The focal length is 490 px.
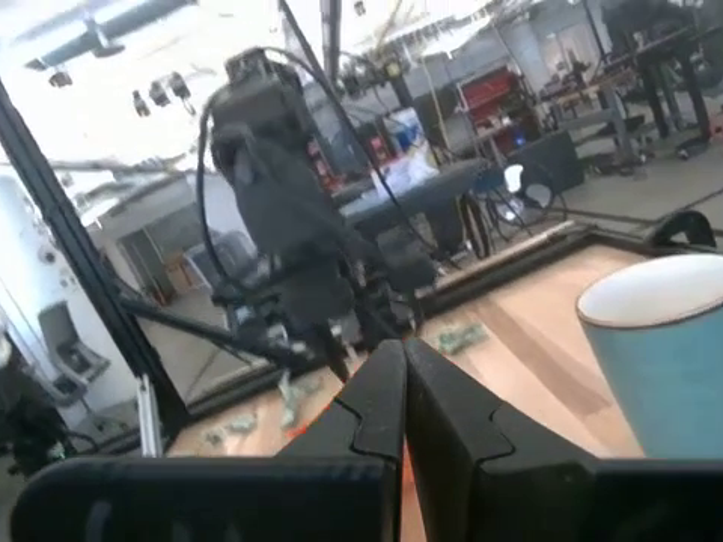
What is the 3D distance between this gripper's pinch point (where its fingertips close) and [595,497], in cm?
7.3

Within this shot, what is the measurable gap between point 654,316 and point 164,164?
13.152ft

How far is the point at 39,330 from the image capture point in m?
3.447

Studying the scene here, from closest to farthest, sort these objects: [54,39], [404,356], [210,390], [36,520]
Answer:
[36,520], [404,356], [210,390], [54,39]

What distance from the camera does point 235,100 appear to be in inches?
15.39

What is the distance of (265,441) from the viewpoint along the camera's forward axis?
1.988 feet

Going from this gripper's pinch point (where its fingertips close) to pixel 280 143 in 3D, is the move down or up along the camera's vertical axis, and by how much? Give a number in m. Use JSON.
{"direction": "up", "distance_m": 0.119}

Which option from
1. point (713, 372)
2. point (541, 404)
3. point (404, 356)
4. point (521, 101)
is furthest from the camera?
point (521, 101)

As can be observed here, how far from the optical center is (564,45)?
12.350 ft

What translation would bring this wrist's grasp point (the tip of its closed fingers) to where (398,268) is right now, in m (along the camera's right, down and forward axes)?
(0.022, -0.021, 0.313)

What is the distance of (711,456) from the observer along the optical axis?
28.5cm

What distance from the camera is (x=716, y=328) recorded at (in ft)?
0.842

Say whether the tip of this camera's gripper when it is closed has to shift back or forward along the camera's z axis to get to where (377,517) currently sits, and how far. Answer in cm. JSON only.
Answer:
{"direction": "back", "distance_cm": 7.2}

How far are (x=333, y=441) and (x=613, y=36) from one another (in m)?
4.480

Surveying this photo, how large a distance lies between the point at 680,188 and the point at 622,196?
0.431 meters

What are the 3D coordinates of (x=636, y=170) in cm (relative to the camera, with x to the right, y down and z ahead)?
(229.0, -83.5, 409.1)

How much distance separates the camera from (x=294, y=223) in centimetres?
34.2

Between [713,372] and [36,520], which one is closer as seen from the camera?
[36,520]

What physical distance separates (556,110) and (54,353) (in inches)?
164.75

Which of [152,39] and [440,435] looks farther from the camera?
[152,39]

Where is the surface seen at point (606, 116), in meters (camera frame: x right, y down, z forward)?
(1.906, -1.204, 3.825)

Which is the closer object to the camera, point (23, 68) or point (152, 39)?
point (23, 68)

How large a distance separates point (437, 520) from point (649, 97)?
450.0 cm

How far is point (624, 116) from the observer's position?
3.805 meters

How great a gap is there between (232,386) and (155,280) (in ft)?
11.248

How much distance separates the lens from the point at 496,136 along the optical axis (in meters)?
3.926

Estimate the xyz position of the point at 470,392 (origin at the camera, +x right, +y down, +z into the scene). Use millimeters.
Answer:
(17, 19, 78)
